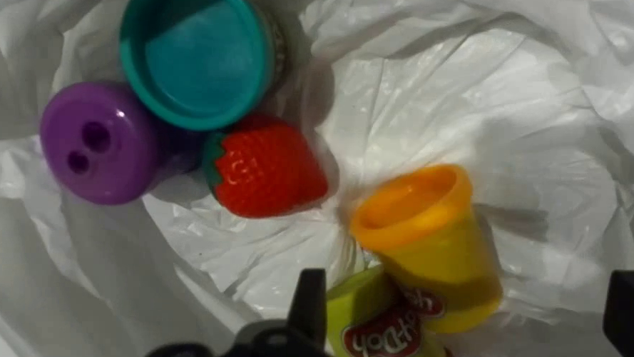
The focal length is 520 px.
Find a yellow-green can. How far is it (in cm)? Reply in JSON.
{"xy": [381, 334], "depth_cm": 19.8}
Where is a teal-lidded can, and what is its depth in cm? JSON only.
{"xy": [197, 48], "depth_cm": 17.5}
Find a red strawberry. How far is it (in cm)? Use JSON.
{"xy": [268, 166], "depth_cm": 19.8}
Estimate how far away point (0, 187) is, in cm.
19.2
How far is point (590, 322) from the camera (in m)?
0.231
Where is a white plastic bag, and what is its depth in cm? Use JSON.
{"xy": [553, 98], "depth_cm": 20.8}
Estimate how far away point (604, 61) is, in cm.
18.6
